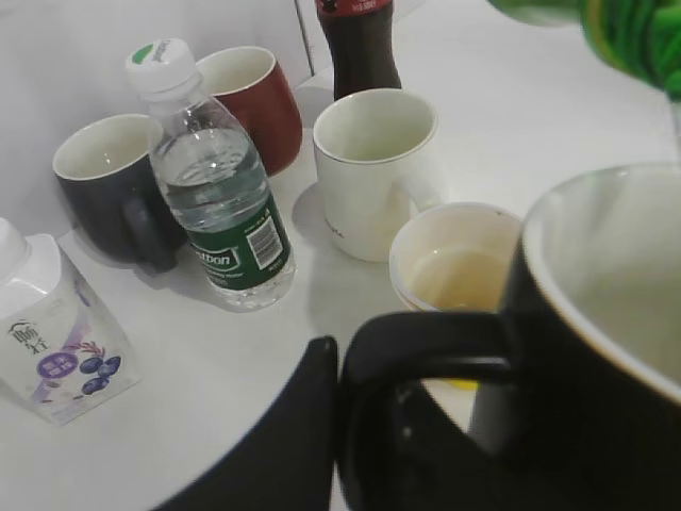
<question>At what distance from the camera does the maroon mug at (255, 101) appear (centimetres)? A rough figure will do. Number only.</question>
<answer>41</answer>
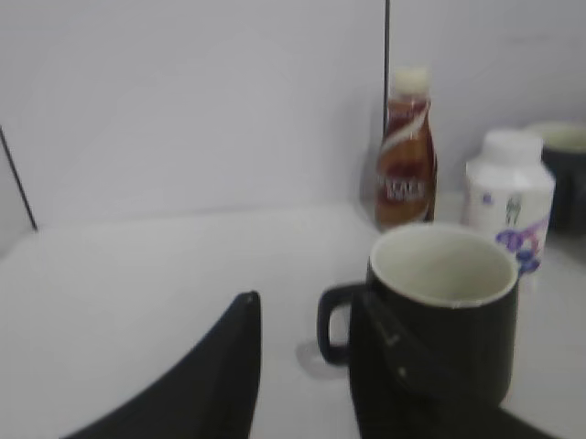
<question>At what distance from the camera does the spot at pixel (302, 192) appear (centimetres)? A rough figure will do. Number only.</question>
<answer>50</answer>
